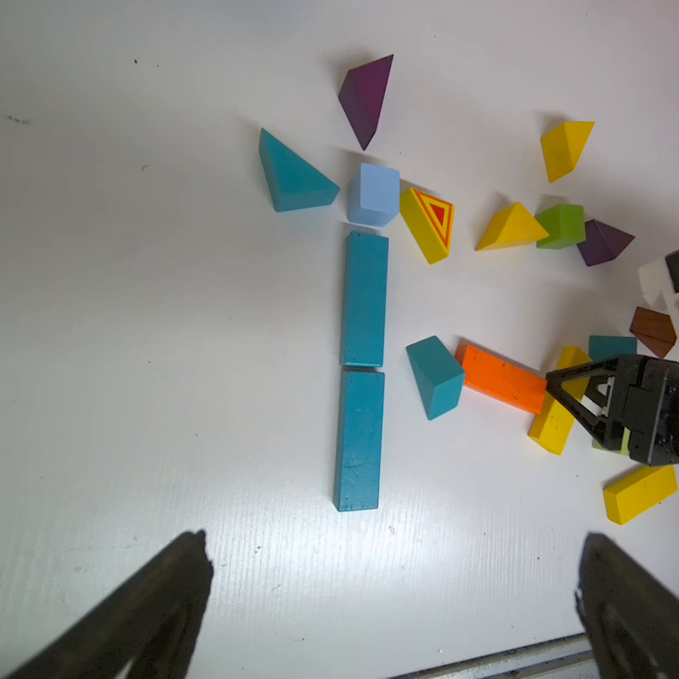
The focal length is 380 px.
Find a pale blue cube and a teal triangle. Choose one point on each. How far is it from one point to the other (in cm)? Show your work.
Pale blue cube: pixel (374, 185), depth ≈ 26.0 cm
Teal triangle: pixel (299, 185), depth ≈ 24.1 cm
Offset across the image ≈ 4.7 cm
Depth offset = 26.0 - 24.1 = 1.9 cm
Straight-line distance = √(offset across the image² + depth offset²) = √(4.7² + 1.9²) = 5.1 cm
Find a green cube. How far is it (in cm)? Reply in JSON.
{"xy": [562, 220], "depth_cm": 32.9}
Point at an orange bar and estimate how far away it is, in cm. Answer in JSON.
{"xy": [494, 378], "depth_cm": 31.3}
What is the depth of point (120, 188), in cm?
22.7
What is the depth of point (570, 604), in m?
0.348
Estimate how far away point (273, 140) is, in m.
0.236
